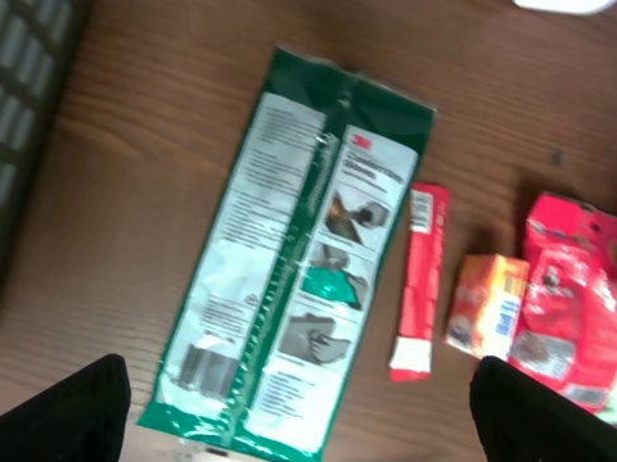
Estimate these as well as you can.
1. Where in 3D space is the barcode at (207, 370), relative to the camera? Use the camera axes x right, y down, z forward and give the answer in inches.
-2.5, 3.9, 11.7
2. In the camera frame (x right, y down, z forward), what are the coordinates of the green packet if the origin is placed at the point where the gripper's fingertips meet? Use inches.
-0.9, 1.6, 8.3
